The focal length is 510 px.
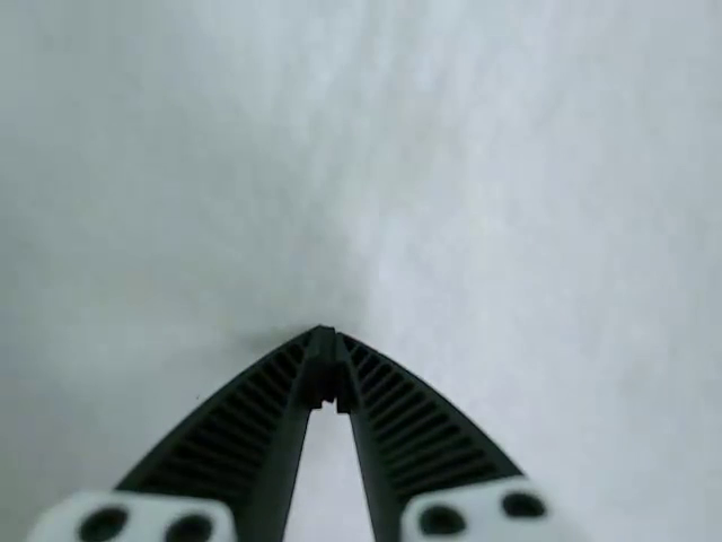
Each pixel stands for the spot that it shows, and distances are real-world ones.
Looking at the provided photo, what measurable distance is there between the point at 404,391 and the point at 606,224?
6.4 cm

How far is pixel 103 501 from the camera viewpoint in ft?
0.245

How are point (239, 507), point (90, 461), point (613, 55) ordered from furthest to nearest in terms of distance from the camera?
point (90, 461) > point (613, 55) > point (239, 507)

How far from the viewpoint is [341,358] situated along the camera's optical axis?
117mm

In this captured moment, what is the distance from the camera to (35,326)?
134 mm

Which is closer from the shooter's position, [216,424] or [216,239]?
[216,424]

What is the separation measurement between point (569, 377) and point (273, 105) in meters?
0.100

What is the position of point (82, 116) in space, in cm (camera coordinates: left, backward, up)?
(6.7, -12.2, 3.7)

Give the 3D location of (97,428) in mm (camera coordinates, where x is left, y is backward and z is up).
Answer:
(73, -140, -43)

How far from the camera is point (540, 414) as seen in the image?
0.437ft

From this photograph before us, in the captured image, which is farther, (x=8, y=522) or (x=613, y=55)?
(x=8, y=522)

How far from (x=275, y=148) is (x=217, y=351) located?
0.055 metres

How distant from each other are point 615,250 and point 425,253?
0.150 ft

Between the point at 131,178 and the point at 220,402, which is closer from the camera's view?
the point at 220,402

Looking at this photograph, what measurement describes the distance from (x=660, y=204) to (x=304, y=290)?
8.8 cm

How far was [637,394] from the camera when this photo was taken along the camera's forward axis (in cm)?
13.2

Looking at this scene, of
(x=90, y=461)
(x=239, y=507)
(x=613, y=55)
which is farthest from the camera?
(x=90, y=461)

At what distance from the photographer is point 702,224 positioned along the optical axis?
0.400 ft

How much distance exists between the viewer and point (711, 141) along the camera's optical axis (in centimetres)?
11.8

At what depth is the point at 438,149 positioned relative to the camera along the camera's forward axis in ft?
0.395

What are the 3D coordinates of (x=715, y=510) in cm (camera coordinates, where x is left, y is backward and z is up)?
(-9.6, -13.7, -6.5)

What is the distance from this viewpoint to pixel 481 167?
0.121 m

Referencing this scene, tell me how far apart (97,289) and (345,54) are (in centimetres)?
8.5
